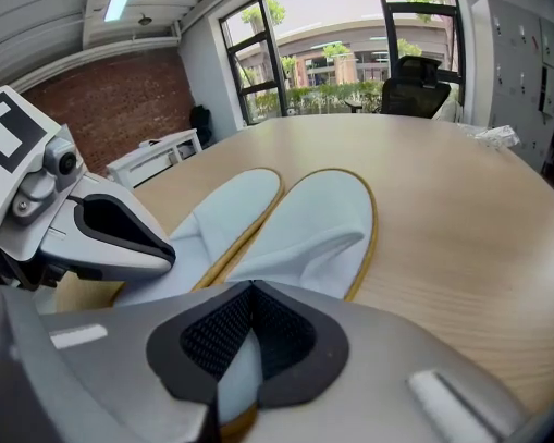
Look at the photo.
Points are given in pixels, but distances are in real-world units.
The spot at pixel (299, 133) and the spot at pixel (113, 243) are 18.6 in apart.
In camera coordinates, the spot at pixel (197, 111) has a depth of 99.1 in.
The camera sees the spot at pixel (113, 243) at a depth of 3.2 in.
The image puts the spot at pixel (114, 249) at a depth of 3.1 in.
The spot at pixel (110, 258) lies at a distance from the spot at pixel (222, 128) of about 133.1 in.
